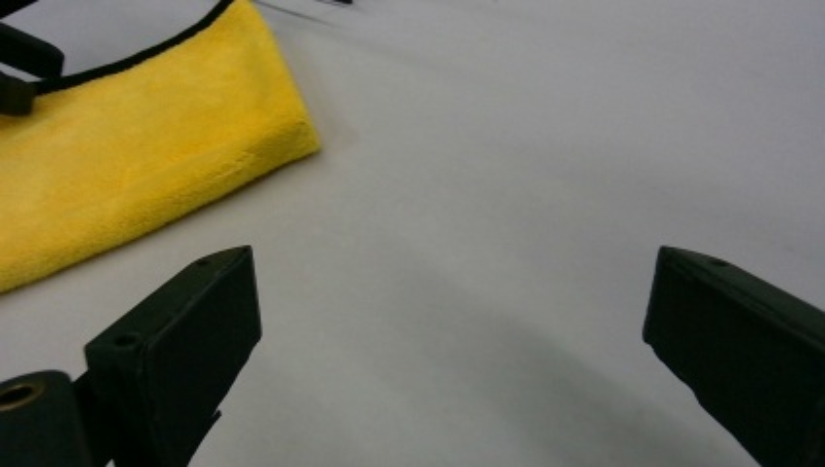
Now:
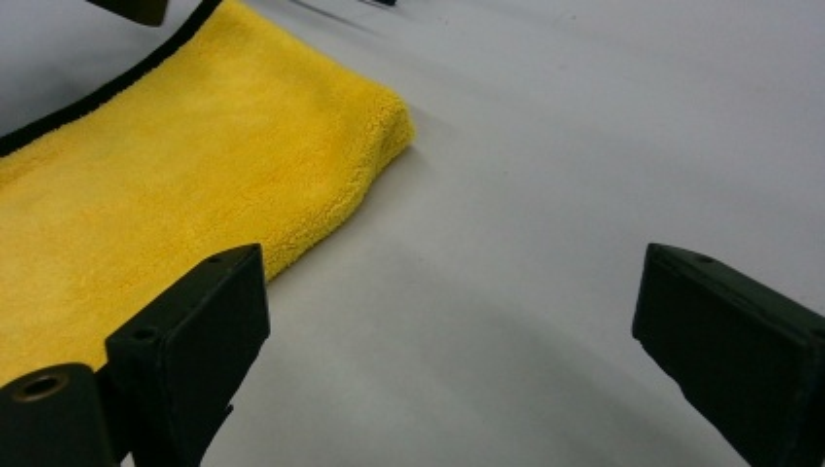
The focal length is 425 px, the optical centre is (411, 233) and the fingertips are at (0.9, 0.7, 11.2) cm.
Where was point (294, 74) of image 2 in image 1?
[255, 71]
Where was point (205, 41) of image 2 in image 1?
[217, 30]
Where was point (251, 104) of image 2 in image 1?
[219, 87]
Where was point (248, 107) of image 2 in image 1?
[214, 89]
